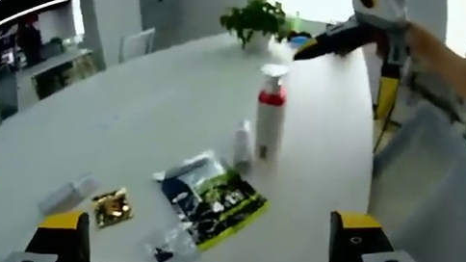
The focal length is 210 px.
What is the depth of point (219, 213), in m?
0.27
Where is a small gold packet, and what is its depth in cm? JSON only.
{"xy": [111, 208], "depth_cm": 27.8}
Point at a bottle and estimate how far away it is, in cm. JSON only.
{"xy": [271, 98], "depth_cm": 27.5}
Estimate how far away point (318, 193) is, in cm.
27.4
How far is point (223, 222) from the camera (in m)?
0.26
